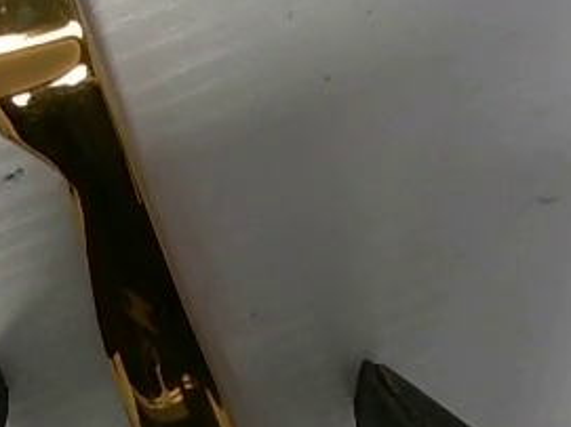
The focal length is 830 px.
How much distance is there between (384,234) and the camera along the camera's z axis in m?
0.14

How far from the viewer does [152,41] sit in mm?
121

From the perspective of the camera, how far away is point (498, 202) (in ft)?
0.45

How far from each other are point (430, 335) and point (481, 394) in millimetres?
17

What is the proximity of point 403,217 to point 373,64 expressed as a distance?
26mm

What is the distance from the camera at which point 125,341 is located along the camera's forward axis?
5.45 inches

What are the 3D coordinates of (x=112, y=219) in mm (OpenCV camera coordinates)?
(-27, 1, 129)

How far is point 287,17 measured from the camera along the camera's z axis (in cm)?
12.2

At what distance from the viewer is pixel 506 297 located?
143mm

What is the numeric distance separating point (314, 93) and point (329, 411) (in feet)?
0.19

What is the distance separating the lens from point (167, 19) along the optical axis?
0.12 m

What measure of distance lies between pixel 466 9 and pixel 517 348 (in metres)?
0.06

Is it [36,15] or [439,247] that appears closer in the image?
[36,15]

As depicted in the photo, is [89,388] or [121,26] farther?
[89,388]

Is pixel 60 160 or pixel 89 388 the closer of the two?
pixel 60 160

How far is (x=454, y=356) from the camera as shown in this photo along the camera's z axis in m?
0.15

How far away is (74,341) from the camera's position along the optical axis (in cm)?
14.1

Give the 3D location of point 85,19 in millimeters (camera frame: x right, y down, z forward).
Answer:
(-29, -28, 119)

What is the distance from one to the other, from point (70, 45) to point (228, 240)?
0.129ft

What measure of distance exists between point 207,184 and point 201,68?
0.72 inches

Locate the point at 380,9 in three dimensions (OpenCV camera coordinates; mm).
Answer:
(13, -29, 122)
